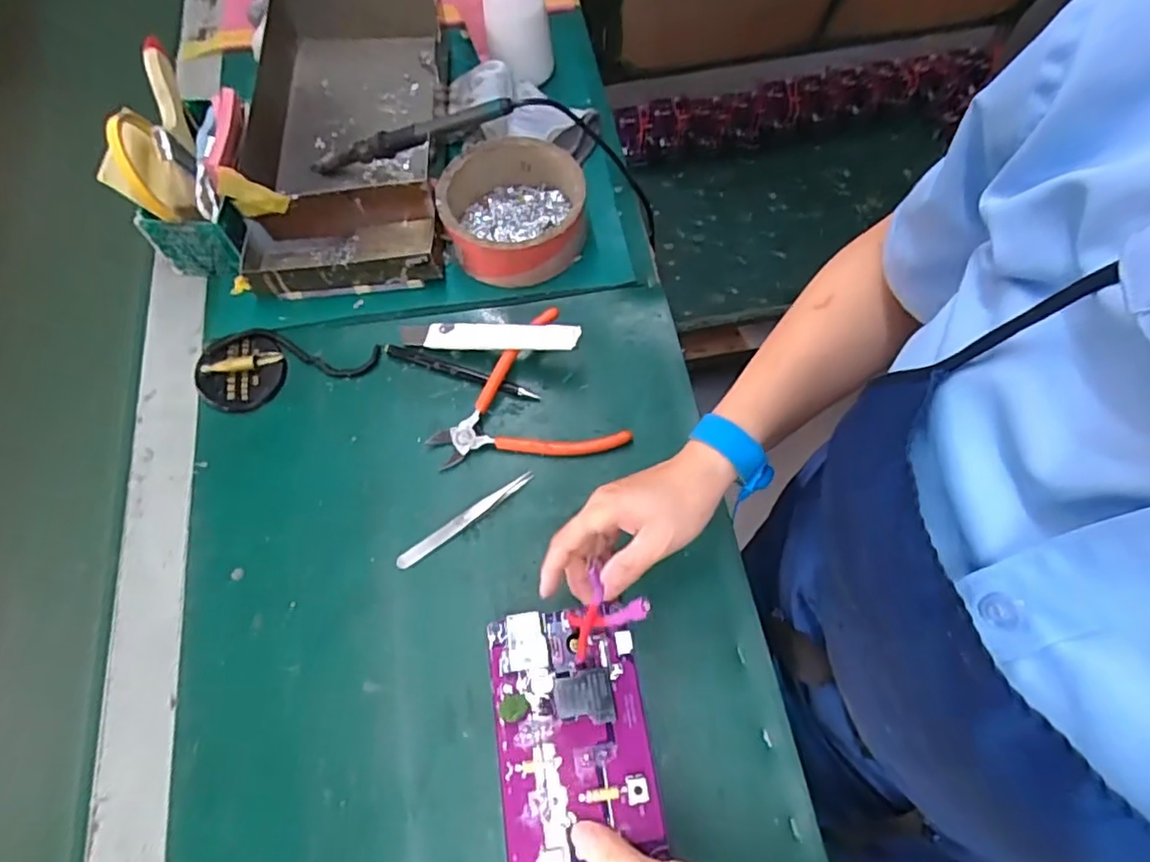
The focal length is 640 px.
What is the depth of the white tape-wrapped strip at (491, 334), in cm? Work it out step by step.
Edge pixels: (400, 335), (581, 335)
Physical size parallel to the image plane: about 14.5 cm
Apparent size = 581 - 400 = 181 px
Depth = focal length * physical size / apparent size = 640 * 14.5 / 181 = 51.3 cm
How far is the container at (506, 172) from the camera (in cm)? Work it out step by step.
Edge pixels: (436, 206), (585, 206)
Physical size parallel to the image plane: about 12.8 cm
Apparent size = 585 - 436 = 149 px
Depth = focal length * physical size / apparent size = 640 * 12.8 / 149 = 55.0 cm
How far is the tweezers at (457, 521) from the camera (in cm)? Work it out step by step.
Edge pixels: (396, 567), (531, 473)
Physical size parallel to the image plane: about 12.1 cm
Apparent size = sqrt((531 - 396)^2 + (567 - 473)^2) = 165 px
Depth = focal length * physical size / apparent size = 640 * 12.1 / 165 = 46.9 cm
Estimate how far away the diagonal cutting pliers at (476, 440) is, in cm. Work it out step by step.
Edge pixels: (425, 442), (631, 432)
Physical size parallel to the image plane: about 15.8 cm
Apparent size = sqrt((631 - 425)^2 + (442 - 432)^2) = 206 px
Depth = focal length * physical size / apparent size = 640 * 15.8 / 206 = 49.1 cm
